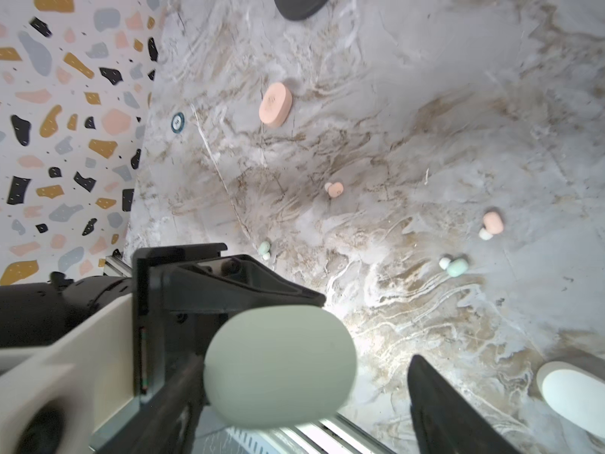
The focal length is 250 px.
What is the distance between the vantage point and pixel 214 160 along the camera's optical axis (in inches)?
18.82

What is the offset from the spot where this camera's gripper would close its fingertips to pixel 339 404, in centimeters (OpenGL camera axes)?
(1.5, -1.9, -1.0)

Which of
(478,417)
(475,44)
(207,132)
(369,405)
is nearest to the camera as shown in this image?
(478,417)

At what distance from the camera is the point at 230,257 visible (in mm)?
164

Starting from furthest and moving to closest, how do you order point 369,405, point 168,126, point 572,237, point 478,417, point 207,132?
point 168,126, point 207,132, point 369,405, point 572,237, point 478,417

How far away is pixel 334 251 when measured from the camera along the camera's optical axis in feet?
1.155

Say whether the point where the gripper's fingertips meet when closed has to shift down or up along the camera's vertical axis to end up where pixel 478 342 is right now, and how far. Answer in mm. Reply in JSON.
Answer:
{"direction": "down", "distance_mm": 66}

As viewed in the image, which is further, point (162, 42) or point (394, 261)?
point (162, 42)

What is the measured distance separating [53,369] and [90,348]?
0.066 ft

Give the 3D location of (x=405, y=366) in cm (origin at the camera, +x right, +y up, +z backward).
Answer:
(12.3, -15.6, -30.2)

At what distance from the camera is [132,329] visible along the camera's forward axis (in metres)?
0.139

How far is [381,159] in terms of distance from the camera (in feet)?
1.065

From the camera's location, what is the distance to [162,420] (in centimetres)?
6.8

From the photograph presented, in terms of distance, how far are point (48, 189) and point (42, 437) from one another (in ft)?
2.175

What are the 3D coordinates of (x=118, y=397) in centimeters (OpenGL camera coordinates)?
(-8.8, -7.7, -12.4)

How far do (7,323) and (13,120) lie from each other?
56.4cm

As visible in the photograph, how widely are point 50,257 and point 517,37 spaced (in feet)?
2.897

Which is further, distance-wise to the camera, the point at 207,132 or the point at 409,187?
the point at 207,132

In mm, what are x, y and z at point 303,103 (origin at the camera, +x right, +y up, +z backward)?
(2, 177, -386)

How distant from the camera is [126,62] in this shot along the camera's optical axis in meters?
0.595

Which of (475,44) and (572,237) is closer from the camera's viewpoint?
(572,237)

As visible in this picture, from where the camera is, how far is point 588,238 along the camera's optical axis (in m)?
0.228

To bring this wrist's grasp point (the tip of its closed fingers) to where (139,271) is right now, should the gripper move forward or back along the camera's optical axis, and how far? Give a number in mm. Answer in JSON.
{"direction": "forward", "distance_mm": 45}

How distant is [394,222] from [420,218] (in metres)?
0.030

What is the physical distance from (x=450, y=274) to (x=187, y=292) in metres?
0.264

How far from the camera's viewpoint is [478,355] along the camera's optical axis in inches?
10.48

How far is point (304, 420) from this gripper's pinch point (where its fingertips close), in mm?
24
